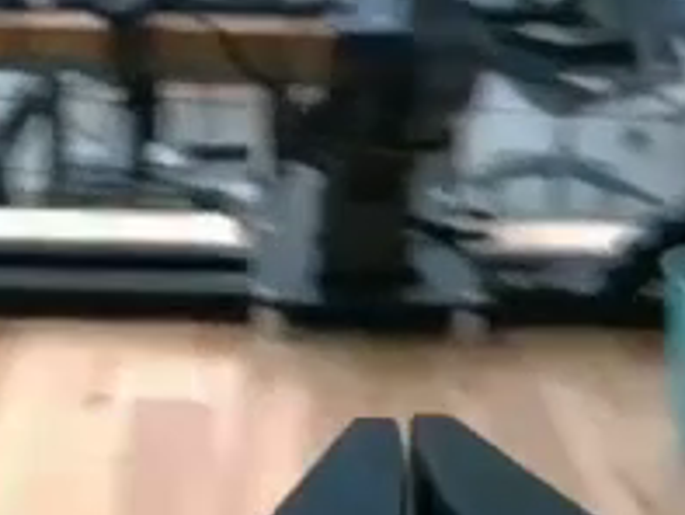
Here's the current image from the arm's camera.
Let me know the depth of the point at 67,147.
approx. 266.1 cm

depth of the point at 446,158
approx. 61.2 cm

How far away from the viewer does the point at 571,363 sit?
approx. 58.9 cm

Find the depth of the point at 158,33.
approx. 158.4 cm

